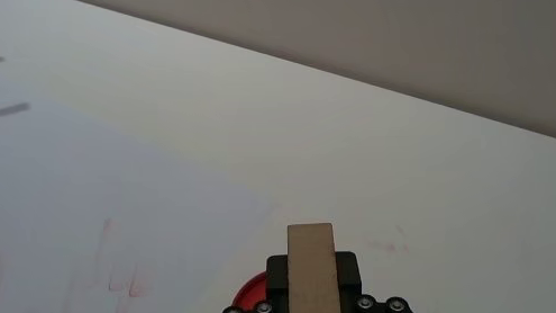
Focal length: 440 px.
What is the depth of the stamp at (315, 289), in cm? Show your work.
Real size ~ 1.7 cm
Opposite edges: (289, 291), (338, 289)
Size in pixels = sqrt((338 - 289)**2 + (291 - 289)**2) = 49 px
Depth = focal length * real size / size in pixels = 440 * 1.7 / 49 = 15.3 cm
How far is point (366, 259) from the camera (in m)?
0.265
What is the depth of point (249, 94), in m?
0.378
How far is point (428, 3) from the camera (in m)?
0.367
